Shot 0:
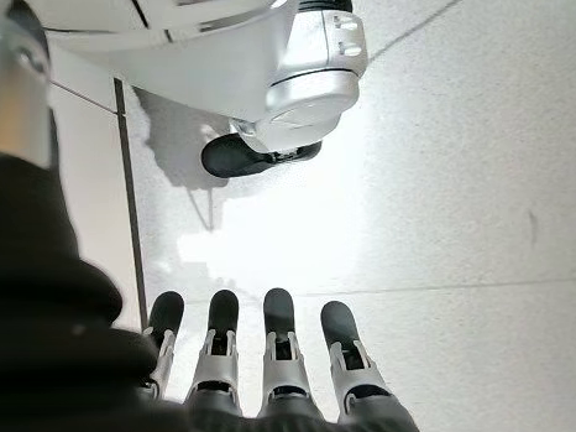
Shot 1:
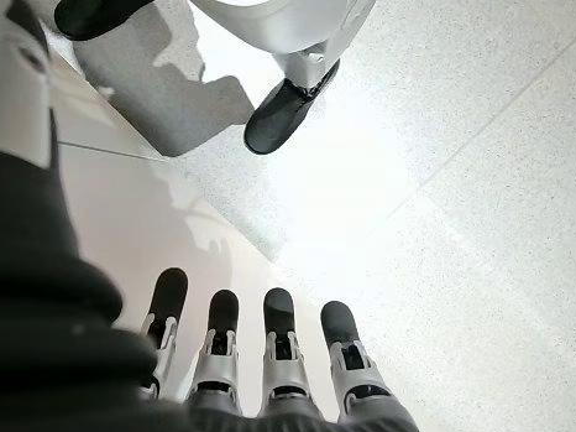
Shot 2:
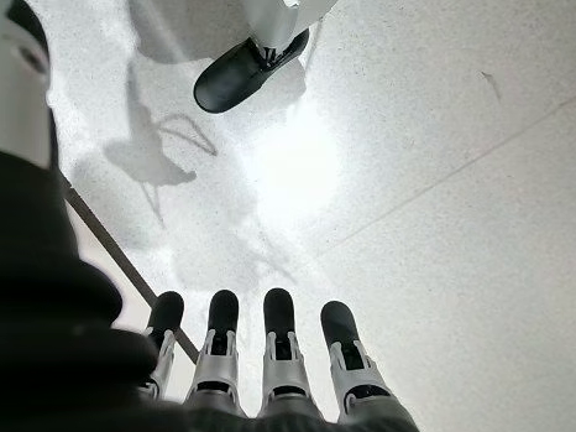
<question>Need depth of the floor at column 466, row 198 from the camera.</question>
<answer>62.7 cm.</answer>
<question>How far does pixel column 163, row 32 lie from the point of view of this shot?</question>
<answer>50.8 cm.</answer>
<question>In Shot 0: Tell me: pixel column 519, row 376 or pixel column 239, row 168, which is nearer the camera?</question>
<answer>Pixel column 239, row 168.</answer>
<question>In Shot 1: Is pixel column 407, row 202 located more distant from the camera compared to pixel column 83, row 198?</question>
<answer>Yes.</answer>
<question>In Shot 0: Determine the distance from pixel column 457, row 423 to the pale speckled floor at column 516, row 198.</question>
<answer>35.4 cm.</answer>
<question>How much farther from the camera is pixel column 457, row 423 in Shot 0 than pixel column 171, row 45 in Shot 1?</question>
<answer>9.4 cm.</answer>
